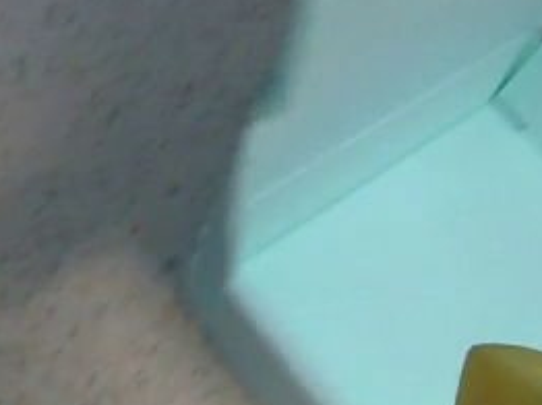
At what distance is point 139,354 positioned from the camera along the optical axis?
247 millimetres

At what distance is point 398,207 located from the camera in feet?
0.947

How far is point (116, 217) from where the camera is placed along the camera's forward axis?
0.864 feet

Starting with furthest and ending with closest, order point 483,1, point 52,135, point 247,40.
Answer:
point 247,40, point 52,135, point 483,1

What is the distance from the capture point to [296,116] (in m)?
0.179

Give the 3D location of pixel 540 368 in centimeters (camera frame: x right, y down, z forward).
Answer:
(2.7, 1.6, 8.9)

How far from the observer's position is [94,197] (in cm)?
26.5

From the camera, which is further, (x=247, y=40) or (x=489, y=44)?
(x=247, y=40)

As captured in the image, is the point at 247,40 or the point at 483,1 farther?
the point at 247,40

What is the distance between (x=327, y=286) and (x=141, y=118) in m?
0.085

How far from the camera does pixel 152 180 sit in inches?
10.72

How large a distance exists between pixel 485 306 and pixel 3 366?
154mm

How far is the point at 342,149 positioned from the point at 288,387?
67 millimetres

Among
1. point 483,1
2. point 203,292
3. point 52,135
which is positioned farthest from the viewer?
point 52,135

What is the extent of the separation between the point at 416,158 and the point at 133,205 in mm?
104

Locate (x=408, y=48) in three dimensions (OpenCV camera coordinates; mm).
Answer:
(33, -37, 197)

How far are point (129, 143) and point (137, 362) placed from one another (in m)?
0.075

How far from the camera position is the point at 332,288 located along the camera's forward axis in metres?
0.270

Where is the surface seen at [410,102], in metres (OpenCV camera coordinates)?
(0.042, -0.031, 0.249)

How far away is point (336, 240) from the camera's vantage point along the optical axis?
0.277 m

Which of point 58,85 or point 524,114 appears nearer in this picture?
point 58,85

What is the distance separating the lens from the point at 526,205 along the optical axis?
0.302 m
